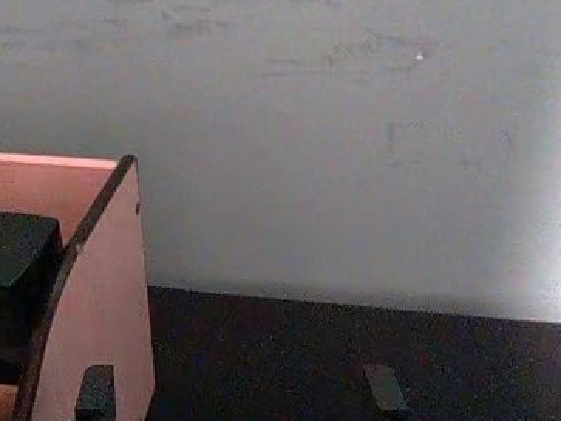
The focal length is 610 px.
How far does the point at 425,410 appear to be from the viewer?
1.055 feet

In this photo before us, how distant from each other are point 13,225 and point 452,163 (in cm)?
24.6

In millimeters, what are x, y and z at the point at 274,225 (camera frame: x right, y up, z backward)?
(-5, -9, -379)

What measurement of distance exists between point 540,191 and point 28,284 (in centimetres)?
28.8

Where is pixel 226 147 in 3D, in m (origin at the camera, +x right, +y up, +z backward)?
(-0.032, 0.036, -0.353)

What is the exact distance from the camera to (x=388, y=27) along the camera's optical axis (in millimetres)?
312

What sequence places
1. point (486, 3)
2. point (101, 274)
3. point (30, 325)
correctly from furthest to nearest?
point (486, 3) → point (101, 274) → point (30, 325)

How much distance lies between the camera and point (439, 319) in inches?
14.98

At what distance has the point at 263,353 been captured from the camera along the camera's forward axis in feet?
1.14

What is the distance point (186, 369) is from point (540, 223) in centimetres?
21.9

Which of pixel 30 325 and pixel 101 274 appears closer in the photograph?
pixel 30 325

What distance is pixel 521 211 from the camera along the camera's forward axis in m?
0.36

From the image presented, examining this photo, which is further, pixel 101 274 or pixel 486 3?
pixel 486 3

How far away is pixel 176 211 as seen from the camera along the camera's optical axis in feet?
1.24

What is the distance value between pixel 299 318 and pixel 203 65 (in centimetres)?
16.0

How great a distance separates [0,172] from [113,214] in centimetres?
6.6

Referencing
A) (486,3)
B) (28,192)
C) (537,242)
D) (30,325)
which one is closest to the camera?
(30,325)

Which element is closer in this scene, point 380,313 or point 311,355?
point 311,355

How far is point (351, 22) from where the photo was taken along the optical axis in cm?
31.2

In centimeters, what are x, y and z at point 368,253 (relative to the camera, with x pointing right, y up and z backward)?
(5.3, -2.6, -38.7)

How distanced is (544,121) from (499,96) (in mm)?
28

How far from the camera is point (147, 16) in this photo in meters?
0.31

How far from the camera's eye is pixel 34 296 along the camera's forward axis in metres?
0.18
